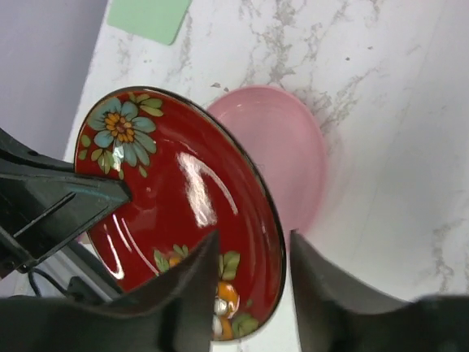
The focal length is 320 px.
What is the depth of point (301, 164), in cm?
33.0
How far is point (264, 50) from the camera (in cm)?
37.4
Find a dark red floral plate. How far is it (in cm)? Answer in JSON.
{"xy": [193, 182], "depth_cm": 17.9}
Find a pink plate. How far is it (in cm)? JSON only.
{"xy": [275, 128], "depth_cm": 35.2}
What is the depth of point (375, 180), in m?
0.288
